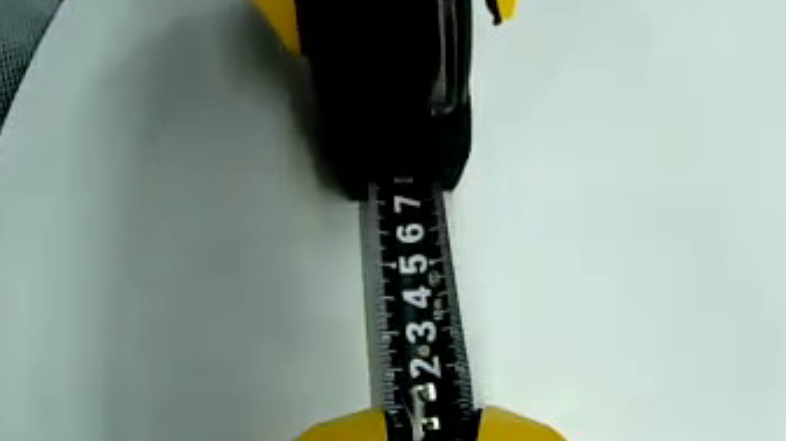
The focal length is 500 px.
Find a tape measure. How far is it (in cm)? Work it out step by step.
Location: (409, 248)
Edge pixels: (372, 320), (458, 310)
Size in pixels = √((458 − 372)² + (320 − 310)²) = 87 px
Real size ≈ 2.4 cm
Distance = focal length × real size ÷ size in pixels = 500 × 2.4 ÷ 87 = 13.8 cm
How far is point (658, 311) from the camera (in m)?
0.14
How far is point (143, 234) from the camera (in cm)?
15.1
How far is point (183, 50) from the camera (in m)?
0.20
